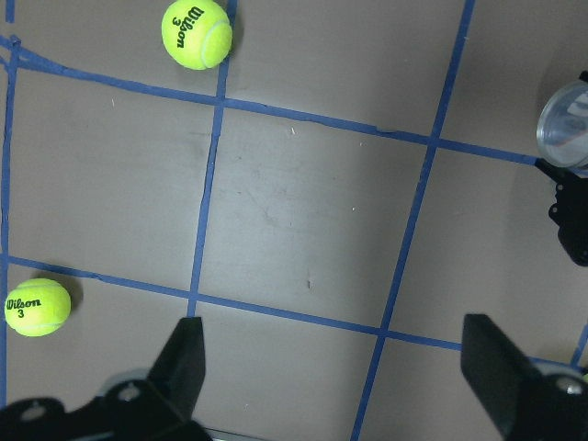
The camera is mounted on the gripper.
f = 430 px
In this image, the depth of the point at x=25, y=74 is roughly 47.3 cm.
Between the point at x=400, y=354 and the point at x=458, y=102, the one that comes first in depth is the point at x=458, y=102.
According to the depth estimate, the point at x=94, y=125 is 48.4 cm from the camera.
